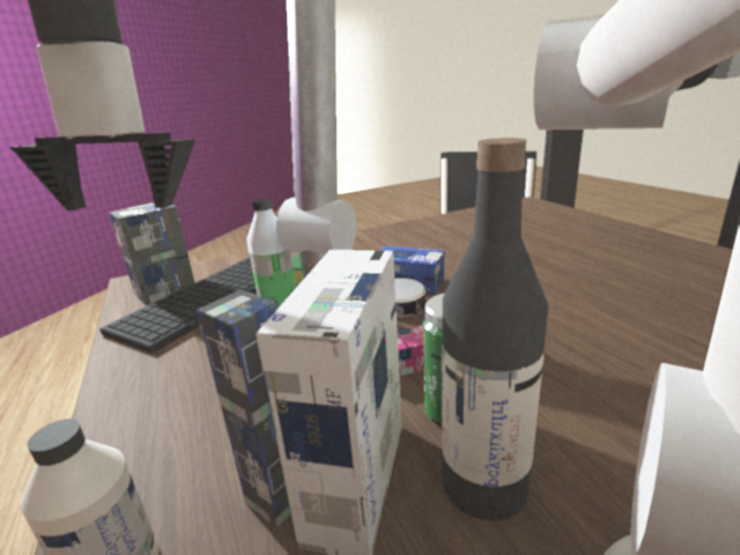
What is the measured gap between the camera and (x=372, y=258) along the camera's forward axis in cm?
38.0

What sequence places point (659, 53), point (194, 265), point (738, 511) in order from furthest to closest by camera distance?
point (194, 265) → point (659, 53) → point (738, 511)

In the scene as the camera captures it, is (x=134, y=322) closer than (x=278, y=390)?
No

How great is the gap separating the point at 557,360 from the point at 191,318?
548mm

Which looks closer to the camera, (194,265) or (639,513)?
(639,513)

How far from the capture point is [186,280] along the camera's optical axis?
0.840 m

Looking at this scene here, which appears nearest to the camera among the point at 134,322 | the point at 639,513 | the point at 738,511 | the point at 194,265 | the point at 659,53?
the point at 738,511

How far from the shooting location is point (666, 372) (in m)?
0.224

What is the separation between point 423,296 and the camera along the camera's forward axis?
2.287ft

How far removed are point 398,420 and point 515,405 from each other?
160 millimetres

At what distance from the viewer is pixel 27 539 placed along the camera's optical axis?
1.300 metres

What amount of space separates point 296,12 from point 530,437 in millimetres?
551

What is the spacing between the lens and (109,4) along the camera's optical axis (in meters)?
0.316

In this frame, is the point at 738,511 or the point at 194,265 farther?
the point at 194,265

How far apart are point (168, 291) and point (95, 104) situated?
1.811 ft

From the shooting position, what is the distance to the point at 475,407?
32.6 cm

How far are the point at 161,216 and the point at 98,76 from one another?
497mm

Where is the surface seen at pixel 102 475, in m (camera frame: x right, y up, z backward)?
(-0.185, -0.137, -0.304)

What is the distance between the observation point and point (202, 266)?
38.07 inches

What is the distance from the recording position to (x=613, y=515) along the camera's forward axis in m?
0.365

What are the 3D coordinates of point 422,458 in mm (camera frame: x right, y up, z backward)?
(52, -178, -434)

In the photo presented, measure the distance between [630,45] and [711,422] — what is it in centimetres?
25.1

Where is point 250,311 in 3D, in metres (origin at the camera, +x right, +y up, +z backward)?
(-0.085, -0.024, -0.312)
